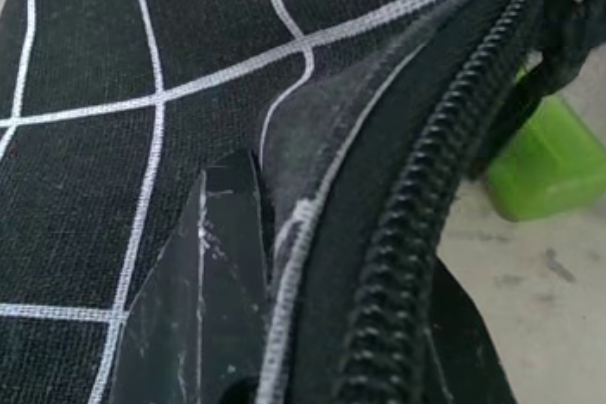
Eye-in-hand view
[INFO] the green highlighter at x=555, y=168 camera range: 14.8 centimeters
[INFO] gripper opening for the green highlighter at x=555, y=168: 2.8 centimeters
